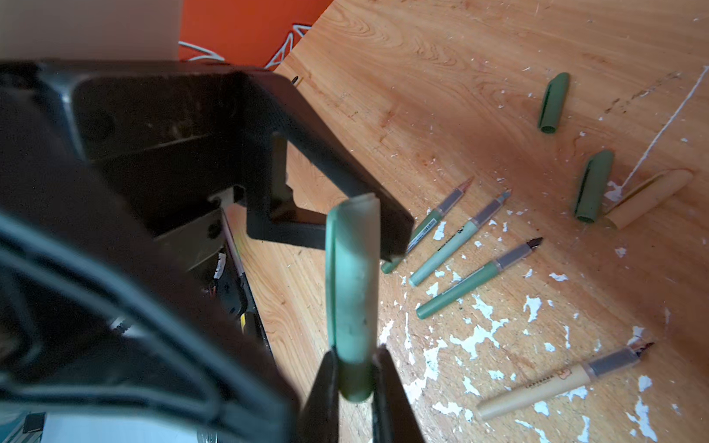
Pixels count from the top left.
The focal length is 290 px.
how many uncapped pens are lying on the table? there are four uncapped pens on the table.
At what distance from the camera does the pale green pen @ <458, 239> appear in inches? 10.8
quick q: pixel <419, 94> farther from cam than pixel <478, 275>? Yes.
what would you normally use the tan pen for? it's used for drawing, colouring or writing.
how far apart the pale green cap @ <352, 288> and the tan cap @ <648, 198>
Report lengths in inches. 10.0
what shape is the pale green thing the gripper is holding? a long, narrow tube
